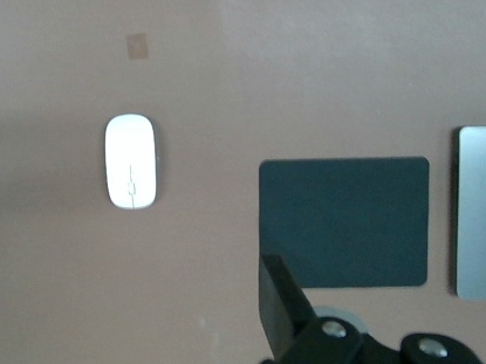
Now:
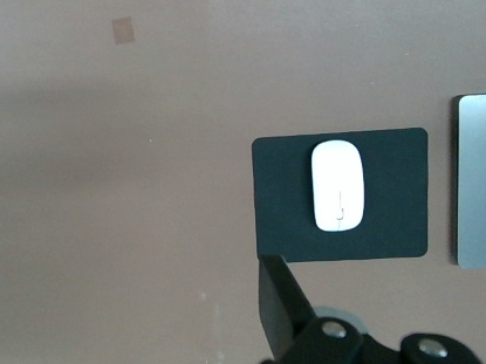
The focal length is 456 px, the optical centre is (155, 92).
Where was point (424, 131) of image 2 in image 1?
[426, 160]
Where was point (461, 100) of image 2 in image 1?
[462, 131]
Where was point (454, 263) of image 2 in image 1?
[453, 294]
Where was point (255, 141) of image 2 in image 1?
[263, 163]
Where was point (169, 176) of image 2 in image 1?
[174, 195]
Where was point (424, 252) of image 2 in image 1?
[423, 281]
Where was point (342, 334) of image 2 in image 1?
on the gripper
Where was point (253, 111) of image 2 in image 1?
[262, 133]
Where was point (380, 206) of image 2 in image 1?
[381, 234]
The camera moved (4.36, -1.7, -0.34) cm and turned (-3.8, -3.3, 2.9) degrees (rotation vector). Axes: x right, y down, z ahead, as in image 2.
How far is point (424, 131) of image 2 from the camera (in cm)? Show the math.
Same point in image 1: (426, 160)
Lens distortion: small
With the camera's turn undone = (426, 160) rotated by (3.8, 3.3, -2.9) degrees = (463, 116)
Shift in x = 463 − 424 = 39 px
Pixels from centre = 463 − 155 = 308 px
Depth = (focal length × move right − pixels from centre × move ahead) / shift = (456 × 4.36 − 308 × (-0.34)) / 39 = (1988.16 − (-104.72)) / 39 = 2092.88 / 39 = 53.7 cm
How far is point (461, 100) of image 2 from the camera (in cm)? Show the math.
Same point in image 1: (462, 131)
Lens distortion: small
With the camera's turn undone = (462, 131) rotated by (3.8, 3.3, -2.9) degrees = (502, 85)
Shift in x = 502 − 461 = 41 px
Pixels from centre = 502 − 155 = 347 px
Depth = (focal length × move right − pixels from centre × move ahead) / shift = (456 × 4.36 − 347 × (-0.34)) / 41 = (1988.16 − (-117.98)) / 41 = 2106.14 / 41 = 51.4 cm
